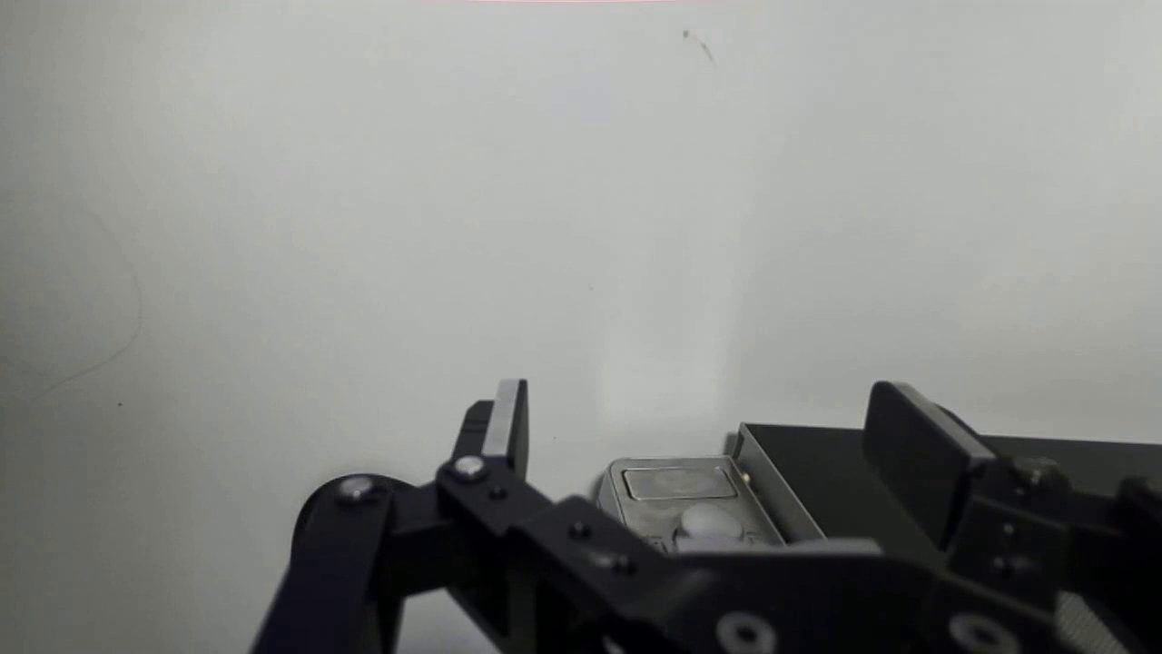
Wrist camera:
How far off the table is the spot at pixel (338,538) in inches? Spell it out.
nine inches
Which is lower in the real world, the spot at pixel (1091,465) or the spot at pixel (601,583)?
the spot at pixel (1091,465)
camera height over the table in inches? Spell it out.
twelve inches
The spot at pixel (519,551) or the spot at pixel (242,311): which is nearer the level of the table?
the spot at pixel (242,311)
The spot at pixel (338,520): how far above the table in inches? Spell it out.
nine inches
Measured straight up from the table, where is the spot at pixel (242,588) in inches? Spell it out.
zero inches
